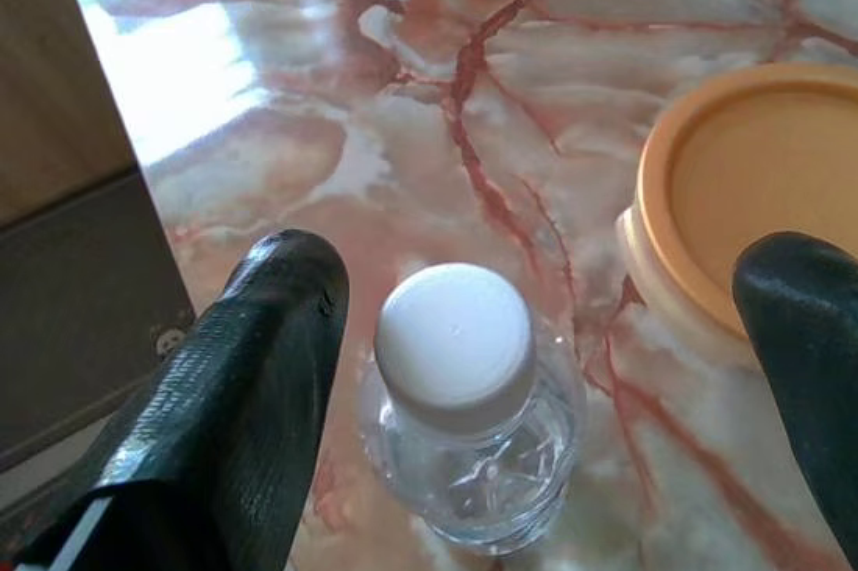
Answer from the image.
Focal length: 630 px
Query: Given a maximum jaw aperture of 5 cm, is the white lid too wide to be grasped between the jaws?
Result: nope
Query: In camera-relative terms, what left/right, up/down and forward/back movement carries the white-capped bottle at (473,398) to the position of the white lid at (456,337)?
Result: left by 0.3 cm, up by 0.9 cm and forward by 0.5 cm
